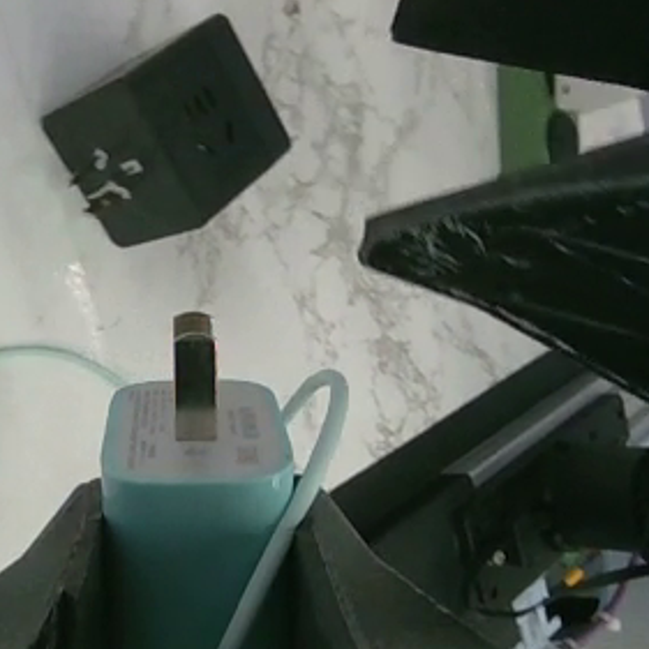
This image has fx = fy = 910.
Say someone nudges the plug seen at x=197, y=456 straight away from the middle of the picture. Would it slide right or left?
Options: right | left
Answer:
left
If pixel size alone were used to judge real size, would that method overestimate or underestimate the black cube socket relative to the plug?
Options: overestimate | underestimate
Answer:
underestimate
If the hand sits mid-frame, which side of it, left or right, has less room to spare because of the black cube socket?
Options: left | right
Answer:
left
